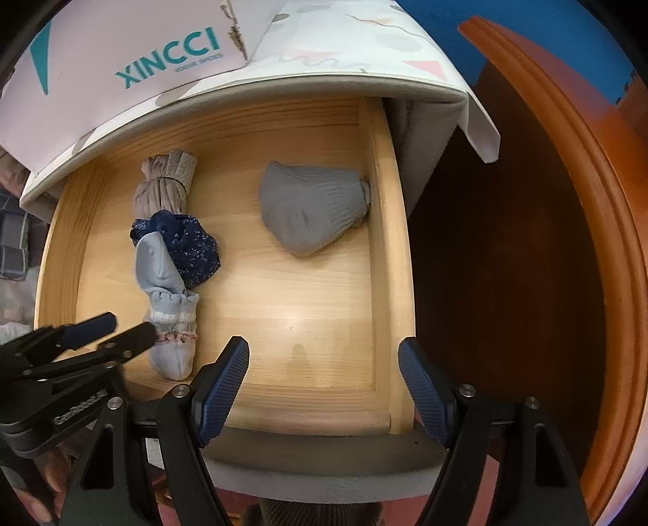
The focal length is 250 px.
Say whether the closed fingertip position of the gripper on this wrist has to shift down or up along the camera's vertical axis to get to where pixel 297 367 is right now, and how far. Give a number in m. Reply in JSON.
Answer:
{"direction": "down", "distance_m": 0.048}

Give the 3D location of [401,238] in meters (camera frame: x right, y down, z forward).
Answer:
(0.051, -0.024, 0.156)

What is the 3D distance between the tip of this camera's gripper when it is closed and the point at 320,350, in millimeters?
94

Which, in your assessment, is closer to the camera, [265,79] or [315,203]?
[265,79]

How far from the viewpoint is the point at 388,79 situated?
0.322 feet

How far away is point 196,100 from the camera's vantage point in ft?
0.35

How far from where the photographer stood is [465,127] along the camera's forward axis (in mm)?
122

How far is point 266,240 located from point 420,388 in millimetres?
203

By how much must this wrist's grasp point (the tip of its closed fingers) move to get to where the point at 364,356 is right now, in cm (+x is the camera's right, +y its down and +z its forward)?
(3.7, 3.7, 8.3)

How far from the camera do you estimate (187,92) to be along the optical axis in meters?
0.10

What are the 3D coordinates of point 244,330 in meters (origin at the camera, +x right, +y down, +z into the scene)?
(-0.074, 0.053, 0.226)

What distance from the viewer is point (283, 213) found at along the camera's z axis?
0.23m

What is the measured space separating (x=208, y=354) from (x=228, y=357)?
0.537 ft

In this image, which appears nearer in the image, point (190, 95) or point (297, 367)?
point (190, 95)

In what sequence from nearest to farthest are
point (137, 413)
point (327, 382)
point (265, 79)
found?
point (137, 413) < point (265, 79) < point (327, 382)

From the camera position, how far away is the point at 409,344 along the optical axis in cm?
9.6

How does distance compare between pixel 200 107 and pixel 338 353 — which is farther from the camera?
pixel 338 353

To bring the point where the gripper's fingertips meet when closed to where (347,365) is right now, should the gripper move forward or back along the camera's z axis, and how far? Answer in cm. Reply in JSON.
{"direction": "forward", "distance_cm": 8.2}

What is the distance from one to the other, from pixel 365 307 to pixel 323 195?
4.46 inches

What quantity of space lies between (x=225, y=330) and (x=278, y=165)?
179 millimetres

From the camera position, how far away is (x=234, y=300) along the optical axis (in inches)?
9.17

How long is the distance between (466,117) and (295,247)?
177 mm

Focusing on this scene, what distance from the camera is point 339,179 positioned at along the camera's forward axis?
23.0 cm

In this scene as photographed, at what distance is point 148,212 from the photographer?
245mm

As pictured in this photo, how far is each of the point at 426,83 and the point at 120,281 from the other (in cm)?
35.5

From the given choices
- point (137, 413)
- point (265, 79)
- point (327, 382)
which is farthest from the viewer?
point (327, 382)

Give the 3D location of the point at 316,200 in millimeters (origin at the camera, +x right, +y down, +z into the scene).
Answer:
(-5, -70, 230)
